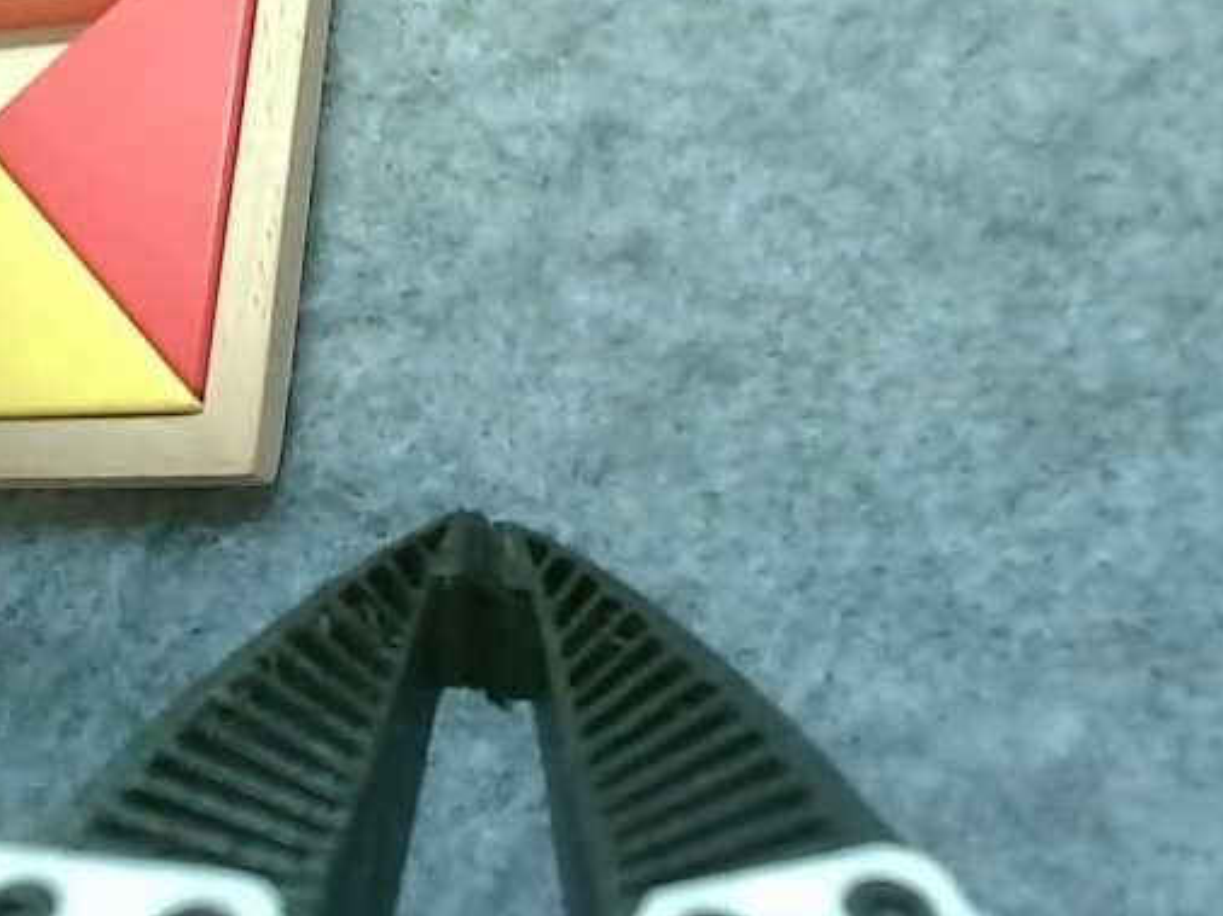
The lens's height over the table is 0.15 m.
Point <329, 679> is 0.06 m above the table.
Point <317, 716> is 0.06 m above the table.
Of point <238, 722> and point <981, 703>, point <238, 722> is higher.
